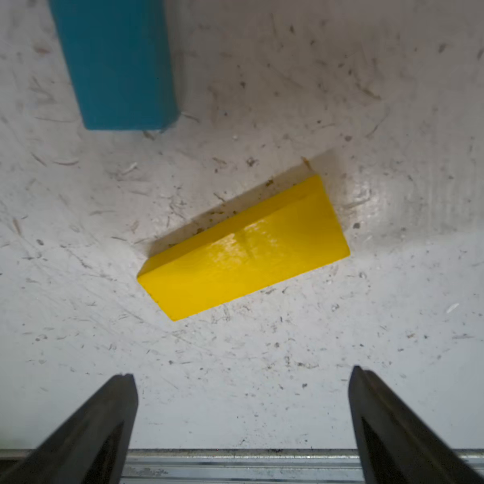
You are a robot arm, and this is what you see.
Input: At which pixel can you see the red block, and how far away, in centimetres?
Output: This photo doesn't show any red block.
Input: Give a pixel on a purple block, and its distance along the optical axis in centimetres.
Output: I'd need a view that shows the purple block, and this one doesn't.
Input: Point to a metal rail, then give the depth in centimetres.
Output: 263,461, 22.0 centimeters
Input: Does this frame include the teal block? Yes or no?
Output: yes
